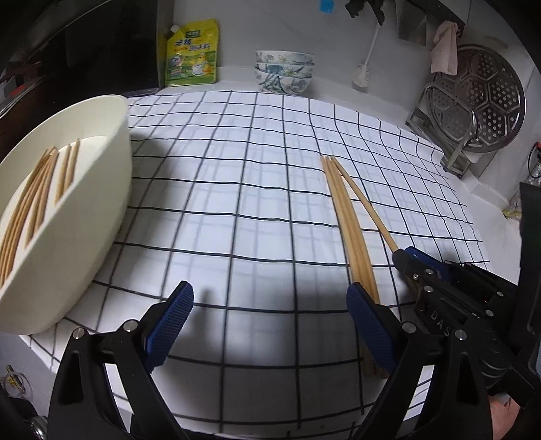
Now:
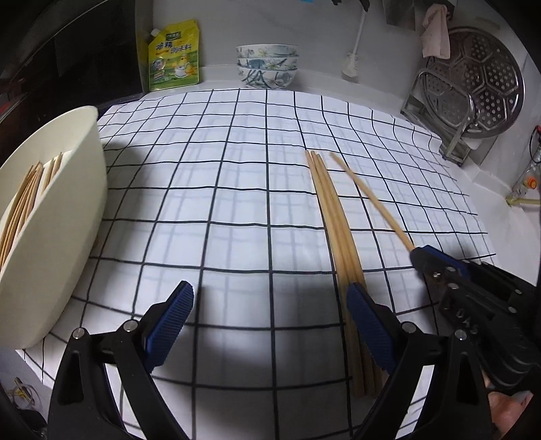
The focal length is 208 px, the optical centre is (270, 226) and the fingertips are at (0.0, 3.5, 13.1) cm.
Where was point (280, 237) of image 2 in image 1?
[301, 232]
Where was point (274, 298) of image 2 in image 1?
[297, 285]
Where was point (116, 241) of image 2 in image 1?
[142, 228]
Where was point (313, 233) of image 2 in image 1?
[329, 230]
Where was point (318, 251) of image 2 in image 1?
[334, 246]
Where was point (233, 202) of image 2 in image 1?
[257, 199]
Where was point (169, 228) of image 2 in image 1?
[198, 219]
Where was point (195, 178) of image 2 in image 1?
[221, 174]
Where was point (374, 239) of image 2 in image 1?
[381, 239]
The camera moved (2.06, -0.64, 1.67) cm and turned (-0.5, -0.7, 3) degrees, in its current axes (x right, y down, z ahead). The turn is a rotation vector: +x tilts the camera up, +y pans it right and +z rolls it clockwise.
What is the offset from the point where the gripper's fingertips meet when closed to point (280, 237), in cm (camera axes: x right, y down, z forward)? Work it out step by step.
Same point in image 1: (301, 232)
Lens distortion: small
Corrected for the turn = (301, 232) rotated by (0.5, 0.7, -3) degrees = (304, 228)
Shift in x = 304 - 280 = 24 px
Pixels from centre = 304 - 270 = 34 px
Depth = (focal length * move right - pixels from centre * move ahead) / shift = (208 * 2.06 - 34 * 1.67) / 24 = (428.48 - 56.78) / 24 = 371.7 / 24 = 15.5 cm
Right of the camera = (x - centre x) * depth / focal length = (280 - 270) * 15.5 / 208 = 0.7 cm
Down from the camera = (y - centre y) * depth / focal length = (237 - 226) * 15.5 / 208 = 0.8 cm
Offset = (right, down, depth) - fingertips = (0.7, 0.8, 15.5) - (0.0, 3.5, 13.1) = (0.7, -2.7, 2.4) cm
Is that point where the fingertips would close? no
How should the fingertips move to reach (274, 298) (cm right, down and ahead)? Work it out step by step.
Same point in image 1: (297, 285)
Lens distortion: small
Corrected for the turn = (297, 285) rotated by (0.5, 0.7, -3) degrees = (303, 282)
Shift in x = 303 - 274 = 29 px
Pixels from centre = 303 - 270 = 33 px
Depth = (focal length * move right - pixels from centre * move ahead) / shift = (208 * 2.06 - 33 * 1.67) / 29 = (428.48 - 55.11) / 29 = 373.37 / 29 = 12.9 cm
Right of the camera = (x - centre x) * depth / focal length = (274 - 270) * 12.9 / 208 = 0.2 cm
Down from the camera = (y - centre y) * depth / focal length = (298 - 226) * 12.9 / 208 = 4.5 cm
Offset = (right, down, depth) - fingertips = (0.2, 4.5, 12.9) - (0.0, 3.5, 13.1) = (0.2, 1.0, -0.2) cm
Is that point where the fingertips would close? maybe
